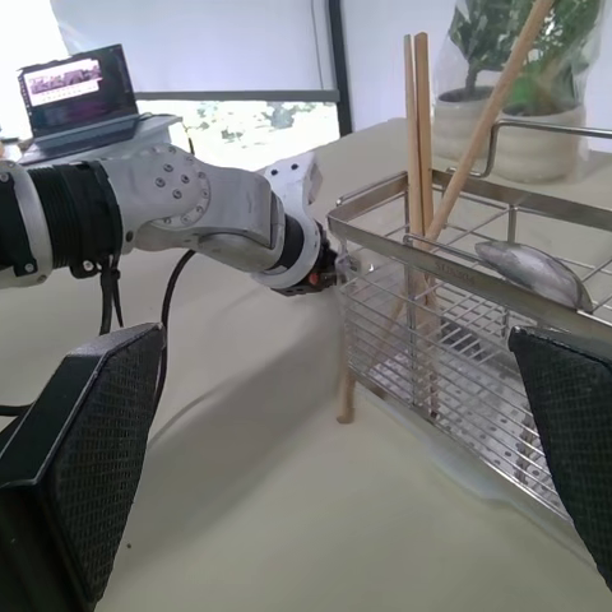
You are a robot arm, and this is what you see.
How far should the jaws open to grab the metal spoon at column 533, row 270? [centimeters] To fit around the metal spoon at column 533, row 270, the fingers should spread 1.6 centimeters.
Please, the length of the metal spoon at column 533, row 270? [centimeters] The length of the metal spoon at column 533, row 270 is about 4.7 centimeters.
